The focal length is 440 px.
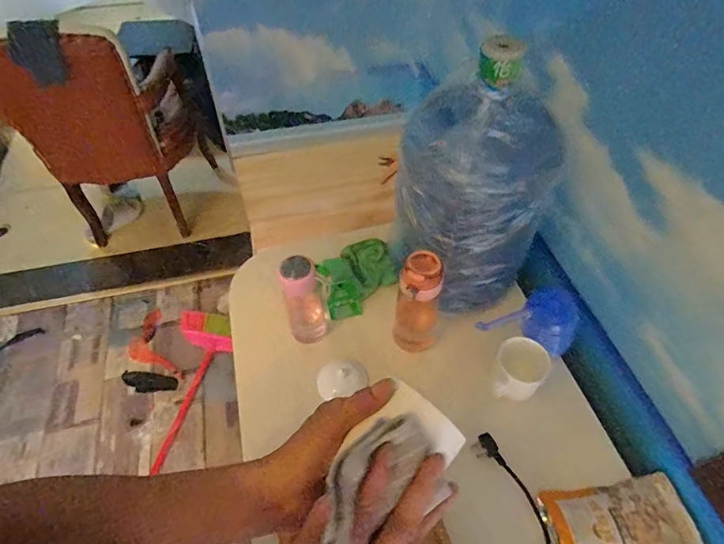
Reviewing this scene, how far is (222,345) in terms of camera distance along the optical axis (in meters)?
1.69

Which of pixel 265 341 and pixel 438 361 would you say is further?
pixel 265 341

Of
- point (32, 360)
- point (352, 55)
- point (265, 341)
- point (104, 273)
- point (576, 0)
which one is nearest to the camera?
point (576, 0)

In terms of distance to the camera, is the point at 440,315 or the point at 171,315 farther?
the point at 171,315

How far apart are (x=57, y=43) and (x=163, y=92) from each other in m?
0.53

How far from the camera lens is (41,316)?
1.78 meters

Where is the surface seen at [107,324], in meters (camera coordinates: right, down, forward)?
(-0.999, 0.207, 1.744)

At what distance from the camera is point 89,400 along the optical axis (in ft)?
5.26

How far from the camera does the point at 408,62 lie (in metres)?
1.39

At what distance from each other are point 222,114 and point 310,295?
84.9 cm

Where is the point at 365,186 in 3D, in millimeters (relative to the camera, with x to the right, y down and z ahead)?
(14, -331, 1711)

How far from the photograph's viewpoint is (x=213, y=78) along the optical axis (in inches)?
51.47

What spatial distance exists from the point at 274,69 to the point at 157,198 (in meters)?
1.03

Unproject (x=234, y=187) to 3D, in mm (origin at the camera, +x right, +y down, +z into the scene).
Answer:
(-598, -398, 2078)

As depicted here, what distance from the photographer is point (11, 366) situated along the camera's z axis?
5.467 ft

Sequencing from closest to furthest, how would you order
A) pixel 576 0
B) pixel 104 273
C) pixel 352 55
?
pixel 576 0 < pixel 352 55 < pixel 104 273

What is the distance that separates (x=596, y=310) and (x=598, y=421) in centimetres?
19.1

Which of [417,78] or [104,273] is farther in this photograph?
[104,273]

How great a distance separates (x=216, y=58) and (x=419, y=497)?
1.29 meters

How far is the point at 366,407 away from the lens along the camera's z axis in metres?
0.35

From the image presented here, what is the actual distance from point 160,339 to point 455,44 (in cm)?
147.5

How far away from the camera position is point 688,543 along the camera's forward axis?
639 mm

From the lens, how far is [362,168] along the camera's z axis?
5.382 feet
